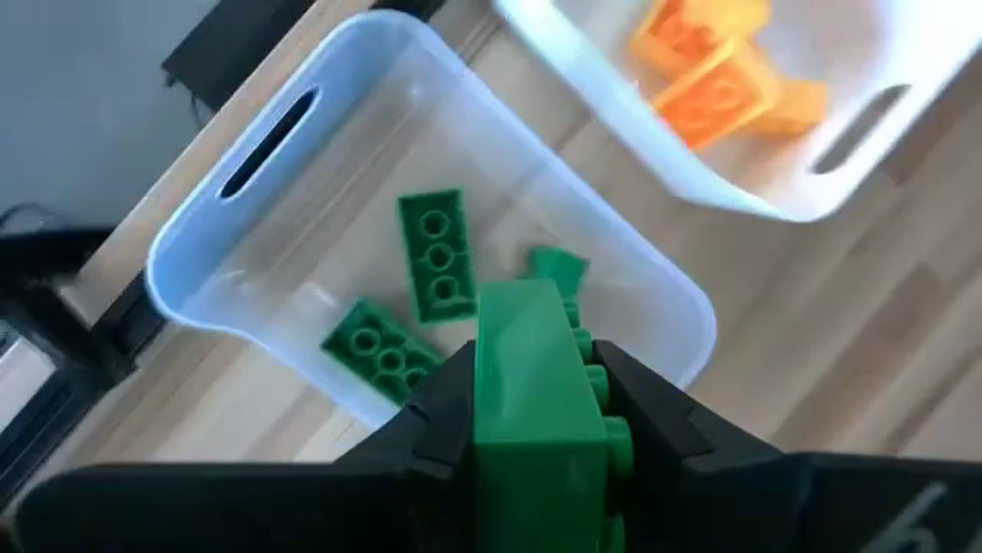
> What would you say the width of the green block @ x=431, y=212 is (cm)?
3.0cm.
> Along whichever side is longest, how long is the green block @ x=431, y=212 (cm)?
6.2cm.
